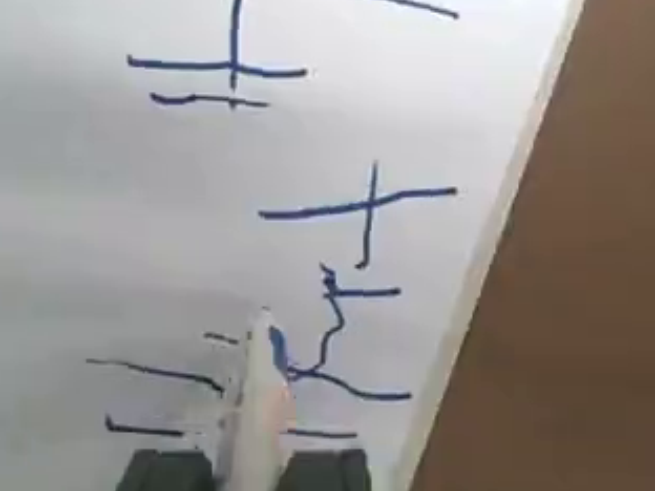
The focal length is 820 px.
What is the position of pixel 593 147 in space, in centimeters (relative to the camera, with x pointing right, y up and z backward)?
(9.5, 3.5, -29.3)

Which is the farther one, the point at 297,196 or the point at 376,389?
the point at 376,389

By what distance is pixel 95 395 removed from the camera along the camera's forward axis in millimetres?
284

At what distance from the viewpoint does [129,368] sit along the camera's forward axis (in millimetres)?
283

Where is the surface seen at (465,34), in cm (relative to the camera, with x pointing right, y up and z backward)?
(4.5, 7.0, -26.9)

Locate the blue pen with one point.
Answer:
[246, 452]

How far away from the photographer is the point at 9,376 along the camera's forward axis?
0.28 m

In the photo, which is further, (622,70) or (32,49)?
(622,70)

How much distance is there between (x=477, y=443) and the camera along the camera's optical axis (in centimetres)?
32.3

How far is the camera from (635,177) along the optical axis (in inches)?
11.82

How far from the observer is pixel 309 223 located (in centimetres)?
28.0

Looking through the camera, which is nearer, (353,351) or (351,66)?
(351,66)

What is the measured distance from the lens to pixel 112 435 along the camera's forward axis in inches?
11.42

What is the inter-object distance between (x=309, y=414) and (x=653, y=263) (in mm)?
143

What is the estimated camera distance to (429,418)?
0.31 meters

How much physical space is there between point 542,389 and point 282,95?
0.15m

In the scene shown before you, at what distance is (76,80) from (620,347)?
0.740 ft

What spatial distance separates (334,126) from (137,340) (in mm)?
100
